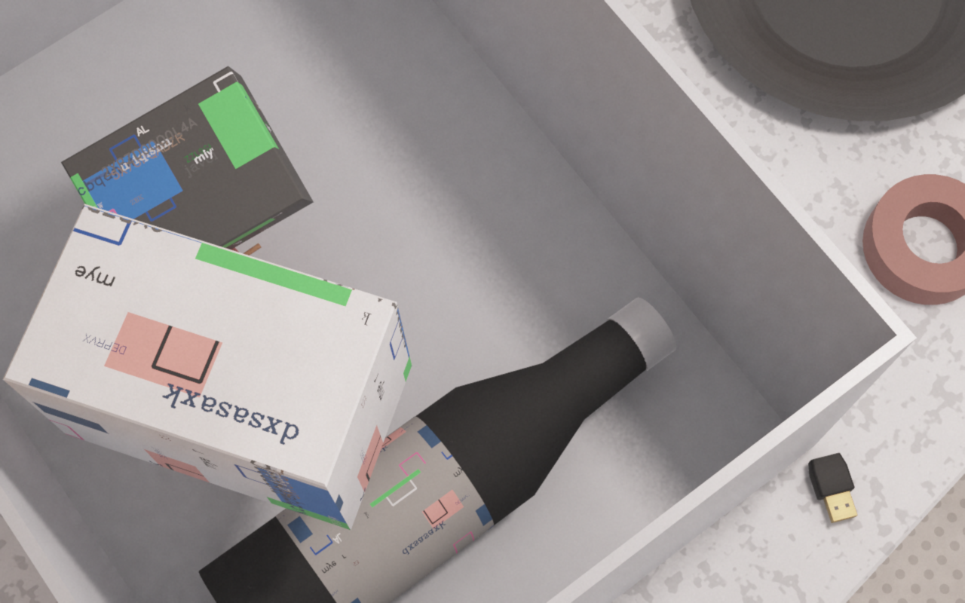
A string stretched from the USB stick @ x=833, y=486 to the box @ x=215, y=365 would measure 312 mm.
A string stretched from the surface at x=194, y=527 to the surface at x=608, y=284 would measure 228 mm.
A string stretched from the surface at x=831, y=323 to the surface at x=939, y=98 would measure 211 mm.
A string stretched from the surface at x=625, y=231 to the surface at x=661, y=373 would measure 74 mm.
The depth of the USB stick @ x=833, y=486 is 683 mm.
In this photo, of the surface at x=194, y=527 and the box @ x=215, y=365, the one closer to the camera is the box @ x=215, y=365.
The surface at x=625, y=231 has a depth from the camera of 730 mm.
